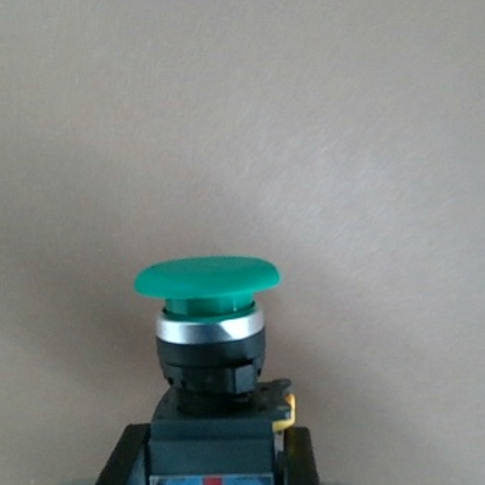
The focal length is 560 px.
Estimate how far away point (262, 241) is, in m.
0.211
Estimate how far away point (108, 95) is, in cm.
21.0
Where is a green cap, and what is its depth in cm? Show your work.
Position in the image: (207, 281)
Edges: (136, 288), (268, 288)
Apparent size = 268 − 136 = 132 px
Real size ≈ 3.4 cm
Depth = focal length × real size / apparent size = 560 × 3.4 / 132 = 14.4 cm
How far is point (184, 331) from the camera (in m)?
0.139
